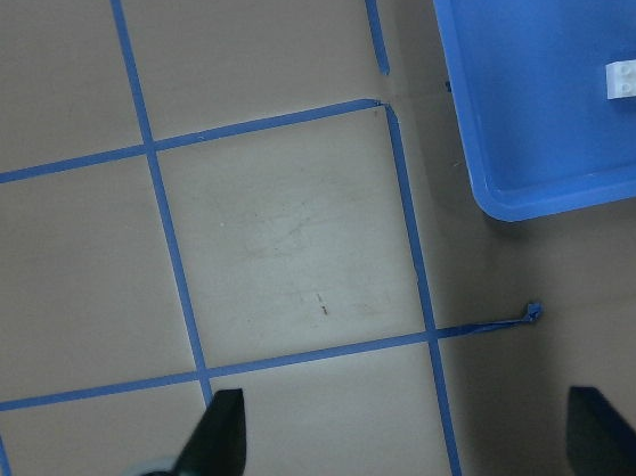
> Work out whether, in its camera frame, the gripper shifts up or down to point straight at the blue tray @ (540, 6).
I'd say up.
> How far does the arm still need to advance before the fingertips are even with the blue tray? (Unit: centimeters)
35.5cm forward.
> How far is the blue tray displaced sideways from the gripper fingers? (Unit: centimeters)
My estimate is 14.5cm to the right.
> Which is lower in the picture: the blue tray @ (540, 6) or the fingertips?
The fingertips are lower in the picture.
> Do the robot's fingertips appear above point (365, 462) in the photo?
Yes.
